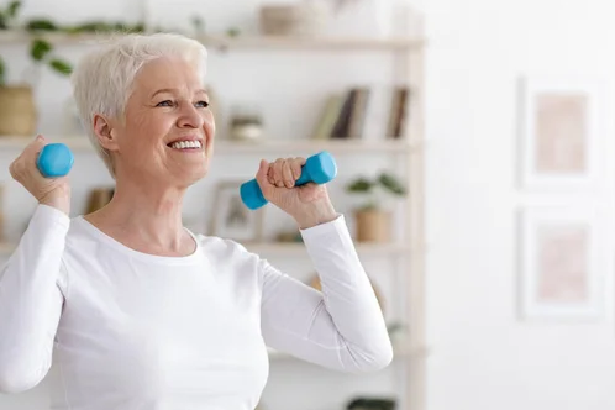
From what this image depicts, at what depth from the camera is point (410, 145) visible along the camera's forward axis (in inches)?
181

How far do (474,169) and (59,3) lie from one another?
178 cm

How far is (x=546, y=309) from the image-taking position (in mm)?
4833

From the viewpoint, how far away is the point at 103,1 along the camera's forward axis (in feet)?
15.5

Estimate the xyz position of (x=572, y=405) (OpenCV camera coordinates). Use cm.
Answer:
(108, 82, 486)

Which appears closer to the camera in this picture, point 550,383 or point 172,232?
point 172,232

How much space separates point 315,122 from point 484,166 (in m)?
0.71

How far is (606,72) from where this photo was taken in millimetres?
4886

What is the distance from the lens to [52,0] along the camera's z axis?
4.70 m

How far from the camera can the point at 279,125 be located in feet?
15.6

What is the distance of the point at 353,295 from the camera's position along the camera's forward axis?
1829mm

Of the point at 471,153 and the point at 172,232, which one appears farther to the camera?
the point at 471,153

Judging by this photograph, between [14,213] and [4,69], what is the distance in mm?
563

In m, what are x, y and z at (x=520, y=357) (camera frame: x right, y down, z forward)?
(0.87, 0.62, 4.84)

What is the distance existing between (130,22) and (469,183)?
150 cm

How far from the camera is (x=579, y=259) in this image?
16.0 feet

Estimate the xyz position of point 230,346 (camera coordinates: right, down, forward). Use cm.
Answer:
(-11, 20, 171)

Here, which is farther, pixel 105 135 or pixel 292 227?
pixel 292 227

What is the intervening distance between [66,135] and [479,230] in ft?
5.55

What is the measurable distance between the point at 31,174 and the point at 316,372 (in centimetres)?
325

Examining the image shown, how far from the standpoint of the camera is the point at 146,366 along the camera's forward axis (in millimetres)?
1617
